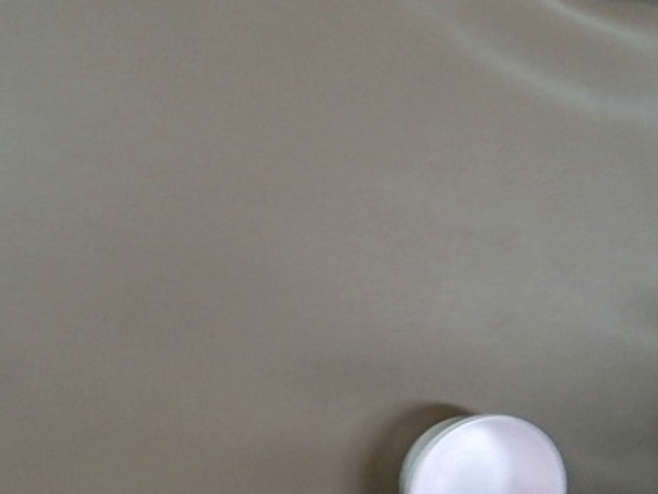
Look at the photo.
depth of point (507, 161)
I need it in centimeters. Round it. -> around 56 cm
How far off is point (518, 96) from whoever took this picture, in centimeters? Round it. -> around 56 cm
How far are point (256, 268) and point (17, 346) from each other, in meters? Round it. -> around 0.18 m
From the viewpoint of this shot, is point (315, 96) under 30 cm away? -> no
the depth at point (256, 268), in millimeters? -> around 514 mm
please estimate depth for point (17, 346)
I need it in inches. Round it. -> around 19 in
